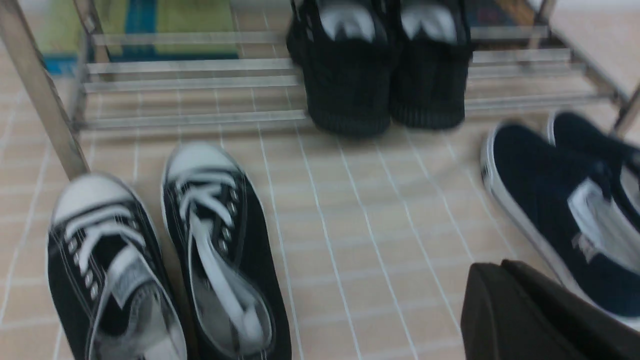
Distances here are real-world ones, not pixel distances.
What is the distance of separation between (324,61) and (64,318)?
0.317 m

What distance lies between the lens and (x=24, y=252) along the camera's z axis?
1.372 ft

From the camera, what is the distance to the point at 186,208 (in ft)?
1.259

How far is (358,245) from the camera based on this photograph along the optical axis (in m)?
0.460

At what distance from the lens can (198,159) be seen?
435mm

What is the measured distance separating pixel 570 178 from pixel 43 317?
511mm

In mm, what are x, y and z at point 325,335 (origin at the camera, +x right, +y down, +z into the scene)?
(3, 130, 391)

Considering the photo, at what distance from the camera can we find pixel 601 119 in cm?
66.6

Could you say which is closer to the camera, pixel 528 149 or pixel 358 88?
pixel 358 88

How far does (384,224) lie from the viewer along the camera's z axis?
1.578ft

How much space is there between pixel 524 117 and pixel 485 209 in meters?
0.206

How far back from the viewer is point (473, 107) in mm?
597

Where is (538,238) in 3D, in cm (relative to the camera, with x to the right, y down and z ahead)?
(22.0, 5.4, 46.2)

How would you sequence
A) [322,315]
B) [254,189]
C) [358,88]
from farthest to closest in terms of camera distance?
[254,189], [358,88], [322,315]

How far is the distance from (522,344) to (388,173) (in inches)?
17.86

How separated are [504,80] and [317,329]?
0.511 metres

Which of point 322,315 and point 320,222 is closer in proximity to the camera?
point 322,315

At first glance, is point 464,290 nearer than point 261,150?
Yes

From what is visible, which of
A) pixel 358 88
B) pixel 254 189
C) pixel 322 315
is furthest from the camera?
pixel 254 189

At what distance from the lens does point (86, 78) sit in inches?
20.64

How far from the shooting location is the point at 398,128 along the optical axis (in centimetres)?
59.4

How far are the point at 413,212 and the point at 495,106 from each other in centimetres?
21.8

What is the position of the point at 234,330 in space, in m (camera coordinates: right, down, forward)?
(-0.061, 0.101, 0.317)
